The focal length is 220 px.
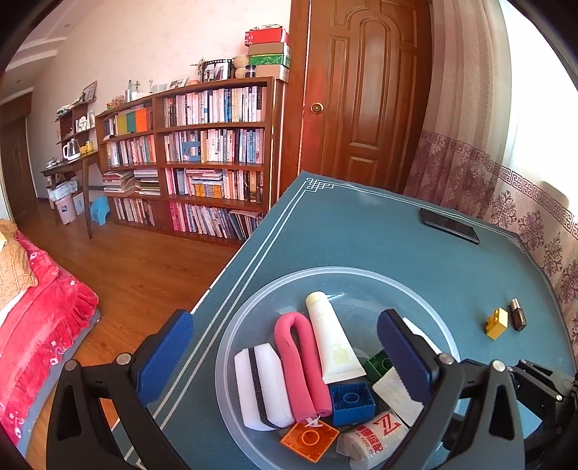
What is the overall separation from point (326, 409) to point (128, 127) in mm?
1977

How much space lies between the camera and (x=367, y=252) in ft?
1.078

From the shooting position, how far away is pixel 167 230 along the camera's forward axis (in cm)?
160.7

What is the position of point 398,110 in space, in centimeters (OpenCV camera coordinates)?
(65.2, -78.7, 97.3)

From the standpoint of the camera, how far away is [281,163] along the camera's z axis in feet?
4.388

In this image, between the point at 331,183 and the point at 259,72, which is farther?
the point at 259,72

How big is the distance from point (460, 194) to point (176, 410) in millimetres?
995

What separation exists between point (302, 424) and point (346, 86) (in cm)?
137.2

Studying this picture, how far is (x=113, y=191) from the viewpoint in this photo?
4.695ft

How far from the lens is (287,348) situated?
0.577 feet

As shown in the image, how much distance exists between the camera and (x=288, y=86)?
104.6 centimetres

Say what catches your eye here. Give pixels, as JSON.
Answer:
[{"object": "clear plastic bowl", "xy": [367, 301]}]

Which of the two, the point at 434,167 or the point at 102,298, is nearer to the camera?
the point at 434,167

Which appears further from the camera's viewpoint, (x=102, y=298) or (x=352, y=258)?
(x=102, y=298)

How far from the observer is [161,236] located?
157.8 centimetres

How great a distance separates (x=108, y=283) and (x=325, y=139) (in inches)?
65.31

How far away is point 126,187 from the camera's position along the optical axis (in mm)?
1418

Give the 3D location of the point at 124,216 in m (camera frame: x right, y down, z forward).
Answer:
(-1.497, -0.283, 1.655)
